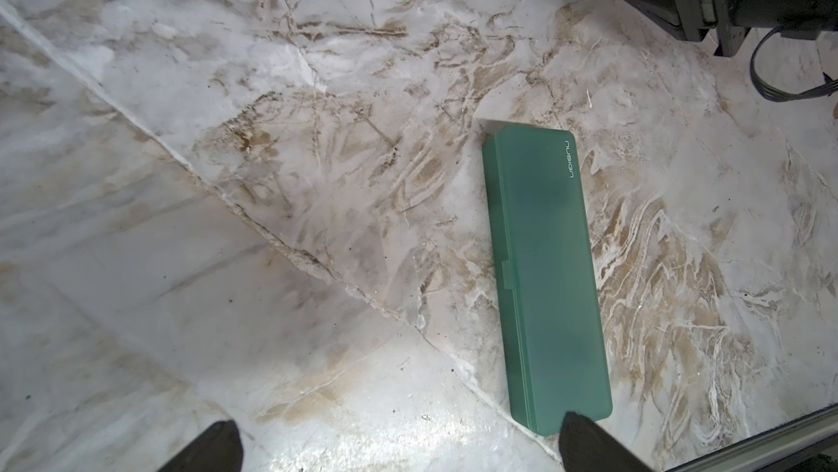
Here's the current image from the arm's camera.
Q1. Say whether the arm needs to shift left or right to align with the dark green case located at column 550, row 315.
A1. Right

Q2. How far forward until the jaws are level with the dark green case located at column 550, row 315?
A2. 116 mm

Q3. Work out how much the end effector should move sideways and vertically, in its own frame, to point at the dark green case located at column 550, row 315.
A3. Right 99 mm; down 51 mm

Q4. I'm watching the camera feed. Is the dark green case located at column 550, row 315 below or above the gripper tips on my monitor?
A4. Above

